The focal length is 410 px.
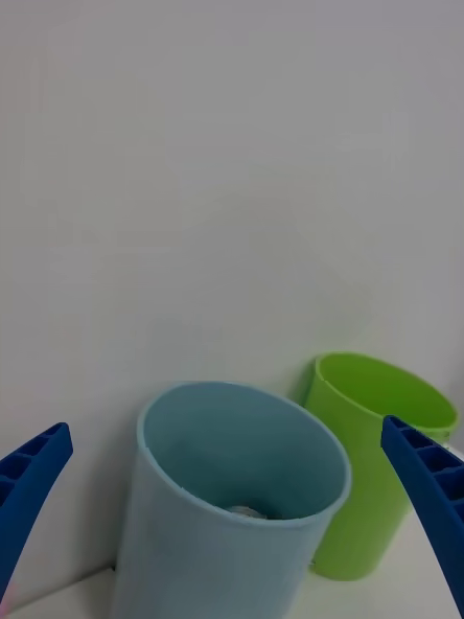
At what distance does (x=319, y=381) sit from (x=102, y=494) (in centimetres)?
25.0

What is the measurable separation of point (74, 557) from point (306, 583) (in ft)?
0.84

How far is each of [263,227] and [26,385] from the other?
23.6cm

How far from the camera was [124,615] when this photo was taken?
31.9 centimetres

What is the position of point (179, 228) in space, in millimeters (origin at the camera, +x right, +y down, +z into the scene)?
(-42, -64, 324)

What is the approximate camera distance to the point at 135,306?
12.85 inches

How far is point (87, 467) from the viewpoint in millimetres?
358

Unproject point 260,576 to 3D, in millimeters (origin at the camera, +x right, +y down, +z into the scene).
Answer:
(19, 176, 266)

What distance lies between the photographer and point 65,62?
0.24 meters

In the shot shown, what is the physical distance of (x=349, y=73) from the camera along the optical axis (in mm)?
377

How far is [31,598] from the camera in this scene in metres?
0.38

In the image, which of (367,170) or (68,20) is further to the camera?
(367,170)

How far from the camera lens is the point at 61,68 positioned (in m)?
0.24

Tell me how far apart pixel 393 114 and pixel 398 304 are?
0.26 metres

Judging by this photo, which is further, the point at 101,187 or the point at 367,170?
the point at 367,170

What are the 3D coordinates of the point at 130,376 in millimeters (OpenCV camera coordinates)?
(-87, 58, 349)

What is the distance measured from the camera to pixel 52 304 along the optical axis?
28.5cm

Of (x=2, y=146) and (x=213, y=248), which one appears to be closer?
(x=2, y=146)

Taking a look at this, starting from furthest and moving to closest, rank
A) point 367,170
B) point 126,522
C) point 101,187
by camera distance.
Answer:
point 367,170
point 126,522
point 101,187

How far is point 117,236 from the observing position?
295 millimetres

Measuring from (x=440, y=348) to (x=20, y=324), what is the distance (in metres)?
0.70

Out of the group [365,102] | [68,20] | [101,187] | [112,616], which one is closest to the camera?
[68,20]

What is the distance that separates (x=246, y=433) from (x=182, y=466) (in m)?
0.07
